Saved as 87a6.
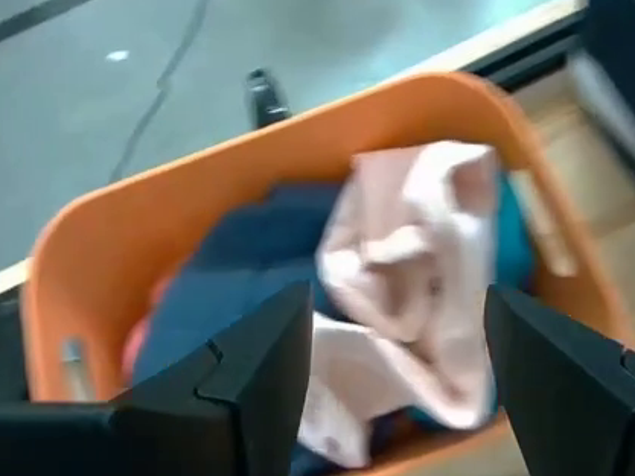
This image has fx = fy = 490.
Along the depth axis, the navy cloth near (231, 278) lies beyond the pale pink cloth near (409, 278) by 0.03m.
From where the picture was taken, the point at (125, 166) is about 1.31m away.
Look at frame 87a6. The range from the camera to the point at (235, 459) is 0.06m.
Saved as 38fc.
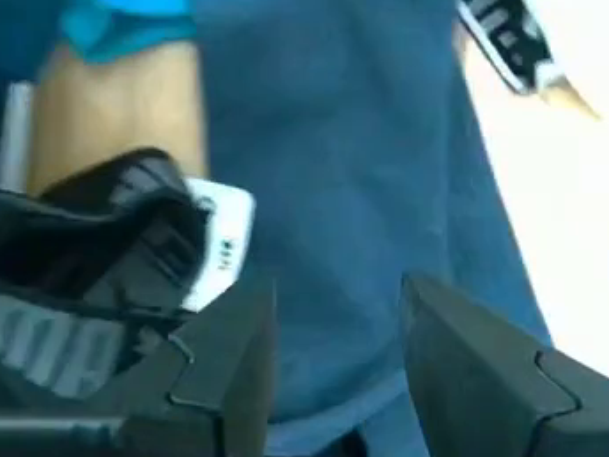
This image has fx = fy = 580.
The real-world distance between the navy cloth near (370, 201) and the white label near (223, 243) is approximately 0.06m.
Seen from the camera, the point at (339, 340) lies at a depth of 0.20m.
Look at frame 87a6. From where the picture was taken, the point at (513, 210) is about 0.20m away.
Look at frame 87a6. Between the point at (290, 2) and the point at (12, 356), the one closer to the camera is the point at (12, 356).
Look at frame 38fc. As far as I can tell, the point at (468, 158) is 0.22m from the camera.
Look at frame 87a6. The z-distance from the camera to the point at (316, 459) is 0.19m.
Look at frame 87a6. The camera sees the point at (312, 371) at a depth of 0.18m.
